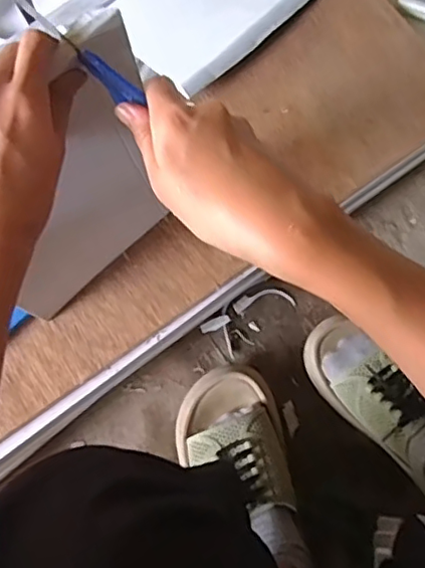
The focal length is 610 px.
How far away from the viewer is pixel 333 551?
2.019ft

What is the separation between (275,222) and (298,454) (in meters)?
0.426

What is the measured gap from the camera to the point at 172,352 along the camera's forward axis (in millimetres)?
666

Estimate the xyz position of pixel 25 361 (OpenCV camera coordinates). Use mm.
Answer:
(-173, 70, 584)

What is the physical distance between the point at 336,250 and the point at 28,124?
0.537 feet

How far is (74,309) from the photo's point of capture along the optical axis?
59.5 centimetres

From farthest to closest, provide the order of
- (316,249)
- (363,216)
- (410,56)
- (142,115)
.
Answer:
(363,216)
(410,56)
(142,115)
(316,249)

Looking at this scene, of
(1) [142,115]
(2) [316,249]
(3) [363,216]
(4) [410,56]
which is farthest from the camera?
(3) [363,216]

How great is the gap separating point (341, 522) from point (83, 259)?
14.08 inches

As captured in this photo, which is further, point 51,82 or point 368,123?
point 368,123

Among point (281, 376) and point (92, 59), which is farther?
point (281, 376)

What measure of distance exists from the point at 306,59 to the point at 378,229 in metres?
0.204

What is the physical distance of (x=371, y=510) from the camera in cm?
61.5

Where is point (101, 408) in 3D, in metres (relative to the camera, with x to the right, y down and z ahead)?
(-0.113, 0.126, 0.651)

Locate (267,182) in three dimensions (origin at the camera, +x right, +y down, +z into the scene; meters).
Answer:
(0.026, -0.048, 0.279)

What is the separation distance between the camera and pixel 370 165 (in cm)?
60.1

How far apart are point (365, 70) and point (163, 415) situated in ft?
1.370

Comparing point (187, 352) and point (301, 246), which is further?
point (187, 352)

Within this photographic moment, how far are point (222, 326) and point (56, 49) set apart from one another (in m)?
0.393

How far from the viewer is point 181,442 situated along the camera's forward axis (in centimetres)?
62.3

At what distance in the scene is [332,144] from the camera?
1.976 feet

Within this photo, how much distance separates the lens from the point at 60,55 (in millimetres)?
325

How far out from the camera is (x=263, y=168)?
0.285 m
